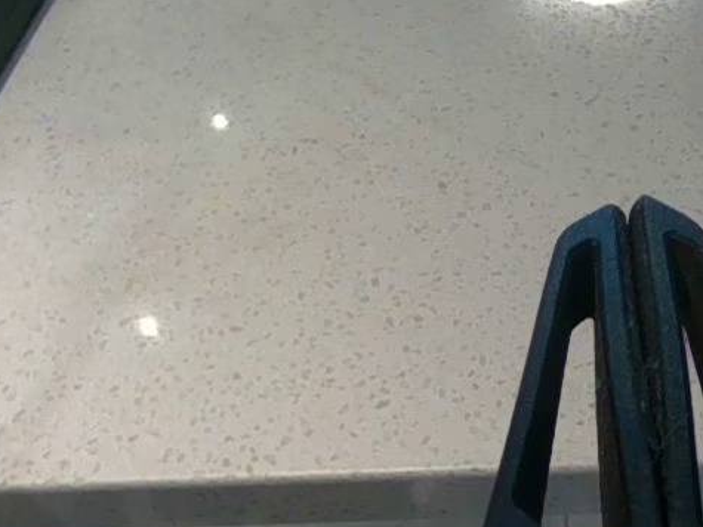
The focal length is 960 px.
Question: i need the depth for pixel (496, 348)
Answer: 36.4 cm

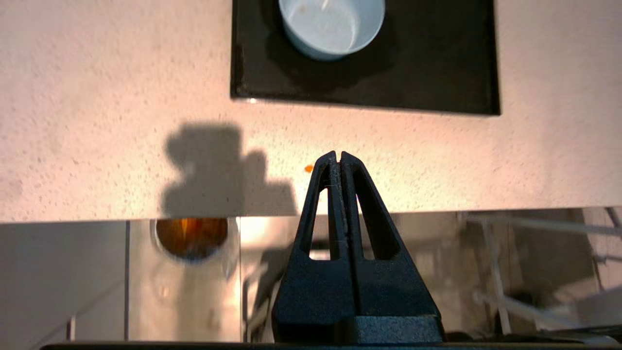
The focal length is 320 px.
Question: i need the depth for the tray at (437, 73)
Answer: 42.9 cm

